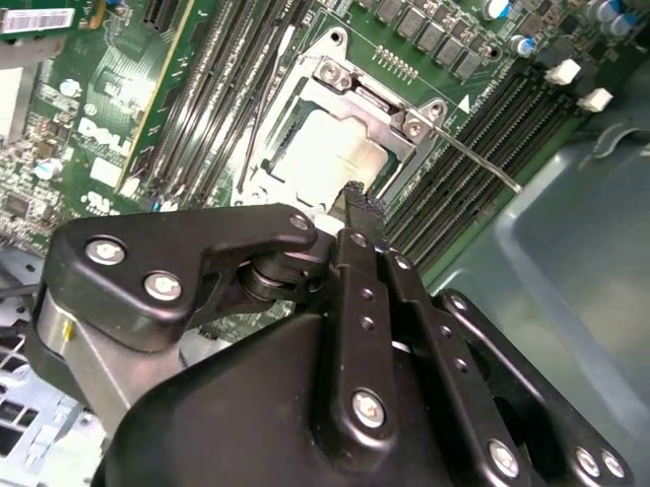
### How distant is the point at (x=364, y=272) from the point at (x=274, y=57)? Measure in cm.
11.8 centimeters

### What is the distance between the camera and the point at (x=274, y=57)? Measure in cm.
17.5 centimeters

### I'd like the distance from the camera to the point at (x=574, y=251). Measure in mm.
165 millimeters

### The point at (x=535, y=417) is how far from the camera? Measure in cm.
9.0 centimeters

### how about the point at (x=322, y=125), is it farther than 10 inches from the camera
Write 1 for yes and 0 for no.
0

